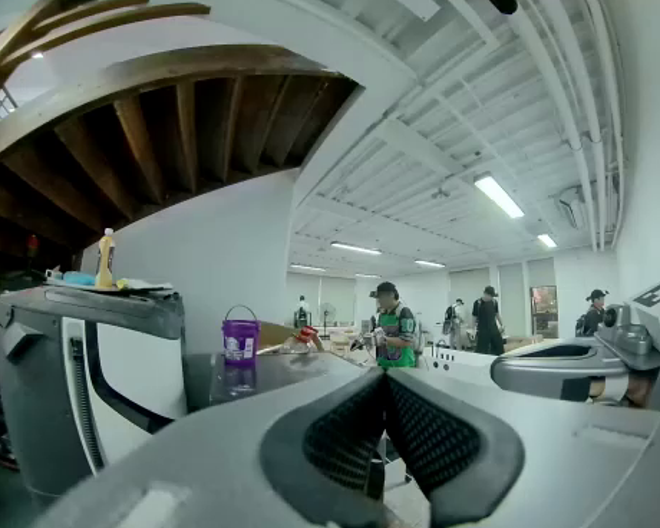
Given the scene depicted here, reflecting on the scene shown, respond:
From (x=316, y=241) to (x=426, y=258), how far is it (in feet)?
8.947

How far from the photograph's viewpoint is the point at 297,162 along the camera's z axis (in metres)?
2.204

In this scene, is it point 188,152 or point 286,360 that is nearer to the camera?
point 286,360

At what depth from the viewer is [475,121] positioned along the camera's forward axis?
131.9 cm

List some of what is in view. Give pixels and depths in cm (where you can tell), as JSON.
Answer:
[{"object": "people", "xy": [389, 324], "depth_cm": 193.9}, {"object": "white ceiling", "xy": [389, 58]}]

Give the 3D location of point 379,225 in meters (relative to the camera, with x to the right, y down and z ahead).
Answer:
(0.882, -0.697, 3.811)

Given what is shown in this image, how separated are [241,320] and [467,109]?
2069 mm

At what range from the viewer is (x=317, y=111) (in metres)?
1.523

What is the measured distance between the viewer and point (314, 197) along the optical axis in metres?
3.061

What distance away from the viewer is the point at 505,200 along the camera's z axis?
5.820 feet

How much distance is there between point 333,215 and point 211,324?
2558 mm

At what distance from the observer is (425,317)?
512.1cm

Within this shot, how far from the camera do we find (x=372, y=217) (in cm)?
348.5

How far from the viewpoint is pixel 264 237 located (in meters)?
2.108

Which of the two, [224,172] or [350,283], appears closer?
[224,172]

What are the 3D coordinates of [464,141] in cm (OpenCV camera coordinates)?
(119.2, -116.4, 159.0)

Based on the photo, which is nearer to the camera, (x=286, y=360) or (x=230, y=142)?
(x=286, y=360)

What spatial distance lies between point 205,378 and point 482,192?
121.99 inches
